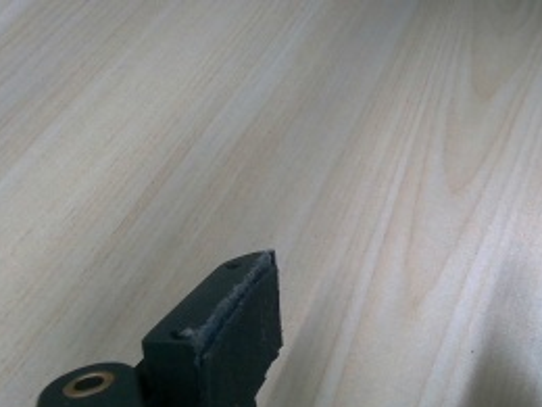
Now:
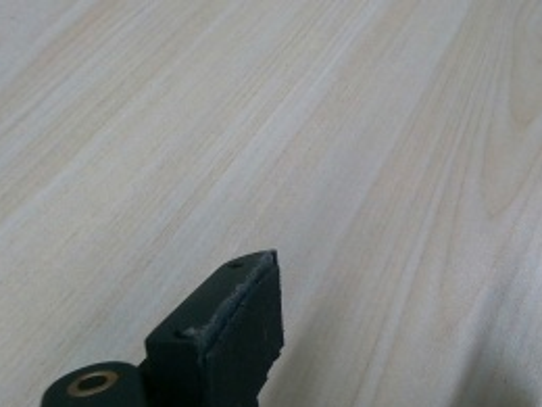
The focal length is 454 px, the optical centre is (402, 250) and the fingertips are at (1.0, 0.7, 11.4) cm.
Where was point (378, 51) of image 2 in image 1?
[336, 29]
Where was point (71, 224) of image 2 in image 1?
[26, 220]
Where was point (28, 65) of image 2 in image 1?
out of view
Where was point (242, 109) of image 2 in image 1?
[199, 95]
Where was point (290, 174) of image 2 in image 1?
[250, 158]
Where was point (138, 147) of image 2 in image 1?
[92, 139]
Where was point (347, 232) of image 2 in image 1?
[309, 214]
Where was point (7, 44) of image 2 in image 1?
out of view
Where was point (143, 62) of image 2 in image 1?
[93, 52]
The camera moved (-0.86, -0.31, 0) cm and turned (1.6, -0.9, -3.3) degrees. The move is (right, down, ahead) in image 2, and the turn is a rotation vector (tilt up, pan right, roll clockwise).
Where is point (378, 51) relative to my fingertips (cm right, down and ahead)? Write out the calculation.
Same point in image 1: (336, 29)
Lens distortion: small
Without the rotation = (336, 29) rotated by (-1.6, 0.9, 3.3) degrees = (356, 42)
Parallax in x = 356 - 378 = -22 px
Pixels from centre = 356 - 402 = -46 px
Depth = (focal length * move right - pixels from centre * move ahead) / parallax = (454 * (-0.86) - (-46) * 0) / (-22) = (-390.44 - 0) / (-22) = -390.44 / (-22) = 17.7 cm
Right of the camera = (x - centre x) * depth / focal length = (378 - 402) * 17.7 / 454 = -0.9 cm
Down from the camera = (y - centre y) * depth / focal length = (51 - 250) * 17.7 / 454 = -7.8 cm
From the fingertips = (right, down, depth) - fingertips = (-0.9, -7.8, 17.7) - (1.0, 0.7, 11.4) = (-1.9, -8.5, 6.3) cm
Would closing now pinch that exact spot? no
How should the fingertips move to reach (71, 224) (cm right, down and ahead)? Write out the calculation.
Same point in image 1: (26, 220)
Lens distortion: small
Without the rotation = (26, 220) rotated by (-1.6, 0.9, 3.3) degrees = (41, 212)
Parallax in x = 41 - 71 = -30 px
Pixels from centre = 41 - 402 = -361 px
Depth = (focal length * move right - pixels from centre * move ahead) / parallax = (454 * (-0.86) - (-361) * 0) / (-30) = (-390.44 - 0) / (-30) = -390.44 / (-30) = 13.0 cm
Right of the camera = (x - centre x) * depth / focal length = (71 - 402) * 13.0 / 454 = -9.5 cm
Down from the camera = (y - centre y) * depth / focal length = (224 - 250) * 13.0 / 454 = -0.7 cm
From the fingertips = (right, down, depth) - fingertips = (-9.5, -0.7, 13.0) - (1.0, 0.7, 11.4) = (-10.5, -1.4, 1.6) cm
Would closing now pinch that exact spot? no
